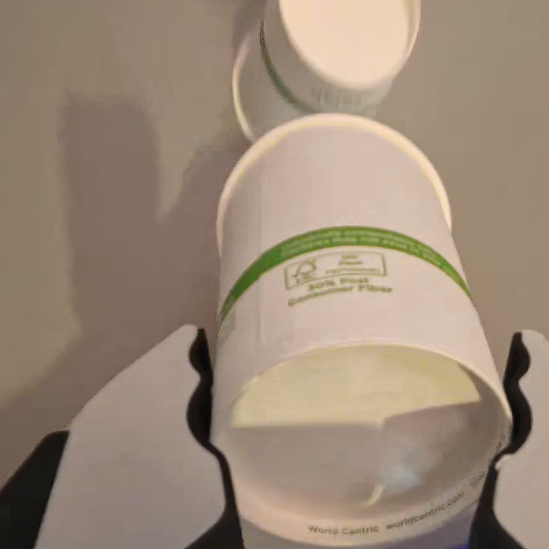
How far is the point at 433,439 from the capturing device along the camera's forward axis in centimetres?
8.7

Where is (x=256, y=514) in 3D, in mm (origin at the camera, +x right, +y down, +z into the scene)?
(-4, 51, 93)

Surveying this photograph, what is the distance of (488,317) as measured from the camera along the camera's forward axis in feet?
1.13

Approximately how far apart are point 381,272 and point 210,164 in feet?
0.81

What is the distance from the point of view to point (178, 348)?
11.6cm

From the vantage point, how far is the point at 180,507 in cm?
7.1

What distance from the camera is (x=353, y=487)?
91 mm

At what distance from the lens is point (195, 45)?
32.5 cm

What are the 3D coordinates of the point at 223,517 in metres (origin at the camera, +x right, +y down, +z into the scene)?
(-0.008, 0.037, 0.068)

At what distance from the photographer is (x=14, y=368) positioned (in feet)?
1.01

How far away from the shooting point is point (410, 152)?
0.16m

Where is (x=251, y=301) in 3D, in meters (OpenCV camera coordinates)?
(-0.004, 0.007, 0.100)

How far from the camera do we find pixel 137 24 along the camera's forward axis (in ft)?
1.05
